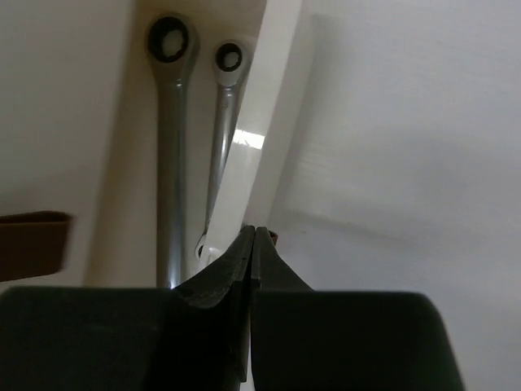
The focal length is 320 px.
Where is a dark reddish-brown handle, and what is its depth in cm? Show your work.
Pixel: (33, 241)
Edges: (36, 212), (36, 276)
Size in pixels = 276 - 212 = 64 px
Physical size ≈ 2.3 cm
Distance from the camera = focal length * physical size / size in pixels = 320 * 2.3 / 64 = 11.5 cm
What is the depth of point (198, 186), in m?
0.21
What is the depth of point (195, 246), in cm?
21.8
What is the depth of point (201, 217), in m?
0.22
